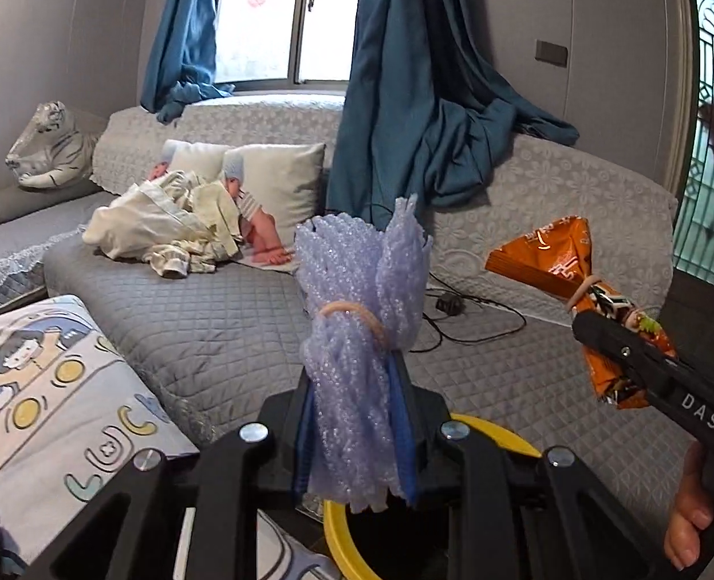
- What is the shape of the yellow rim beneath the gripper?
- Round, like a ring
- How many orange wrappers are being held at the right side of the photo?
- There is one orange wrapper.
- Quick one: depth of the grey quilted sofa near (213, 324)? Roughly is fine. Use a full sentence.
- The distance from the camera to the grey quilted sofa near (213, 324) is 70 centimeters.
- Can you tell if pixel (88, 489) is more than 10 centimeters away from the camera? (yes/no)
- yes
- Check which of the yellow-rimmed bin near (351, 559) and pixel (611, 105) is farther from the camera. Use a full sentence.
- Checking the yellow-rimmed bin near (351, 559) against pixel (611, 105), the farther from the camera turns out to be pixel (611, 105).
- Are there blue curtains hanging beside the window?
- Yes, blue curtains hang beside the window.
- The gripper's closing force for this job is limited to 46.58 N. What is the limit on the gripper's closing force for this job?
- The closing force is limited to 46.58 N.
